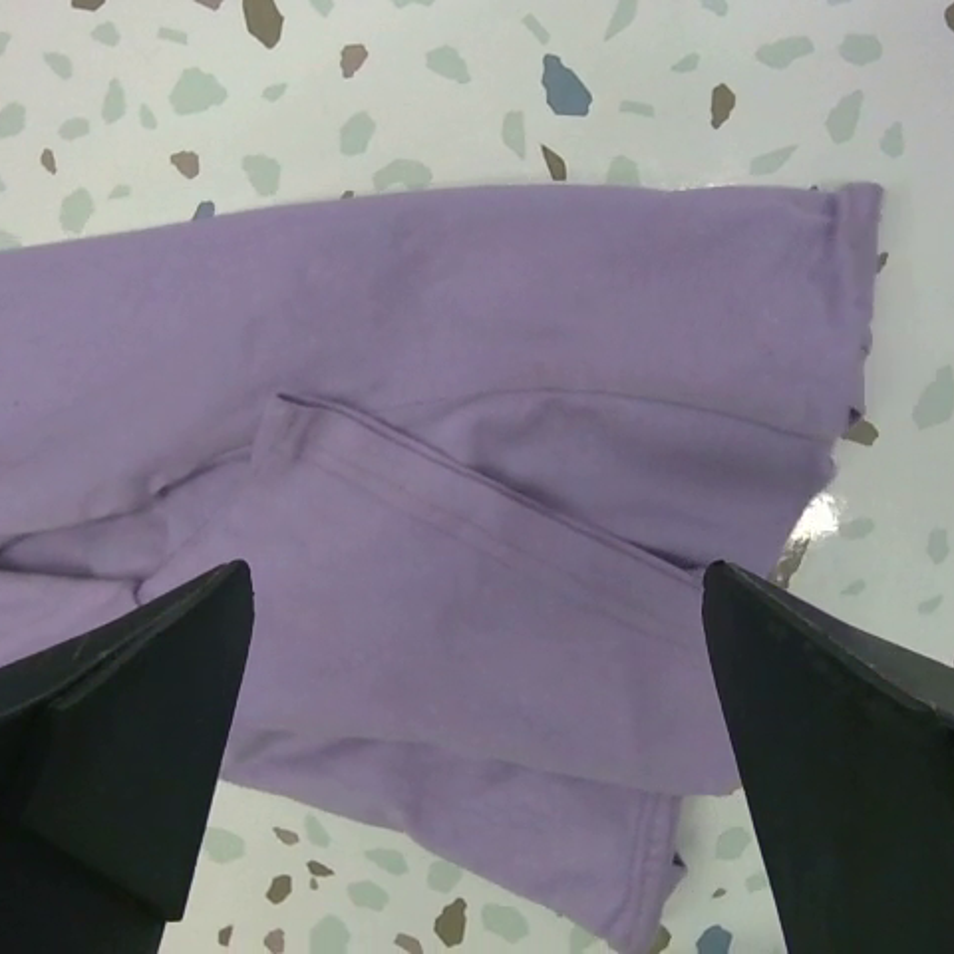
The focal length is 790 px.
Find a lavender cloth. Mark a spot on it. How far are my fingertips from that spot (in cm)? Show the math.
Where the fingertips would meet: pixel (475, 583), depth ≈ 14.9 cm
Lavender cloth: pixel (452, 408), depth ≈ 25.9 cm
Ahead = object depth - fingertip depth = 25.9 - 14.9 = 11.0 cm
Right of the fingertips ≈ -0.9 cm
Down from the fingertips ≈ -4.5 cm
Distance = √(ahead² + right² + down²) = √(11.0² + (-0.9)² + (-4.5)²) = 11.9 cm
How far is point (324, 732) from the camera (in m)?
0.276
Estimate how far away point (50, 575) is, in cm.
28.6
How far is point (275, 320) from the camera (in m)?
0.261
